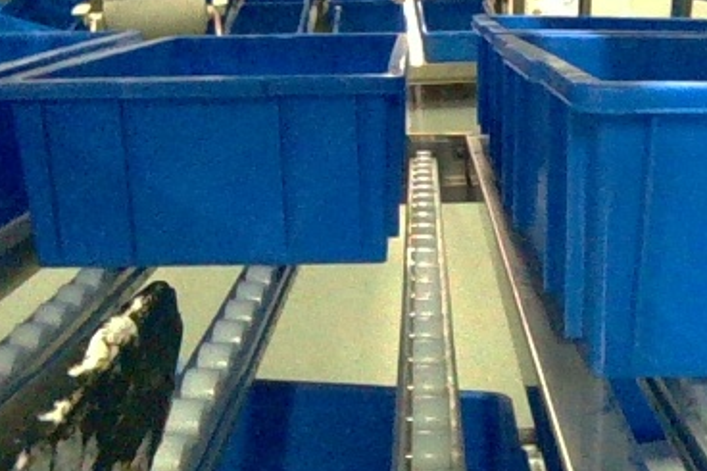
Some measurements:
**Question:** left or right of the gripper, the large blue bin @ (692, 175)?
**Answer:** Right, no doubt.

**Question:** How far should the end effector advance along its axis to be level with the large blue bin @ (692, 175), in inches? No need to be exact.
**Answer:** About 10 in along the axis.

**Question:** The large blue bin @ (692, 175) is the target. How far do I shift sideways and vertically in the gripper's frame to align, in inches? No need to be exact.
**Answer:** It's 5 in to the right and 6 in down in the gripper's frame.

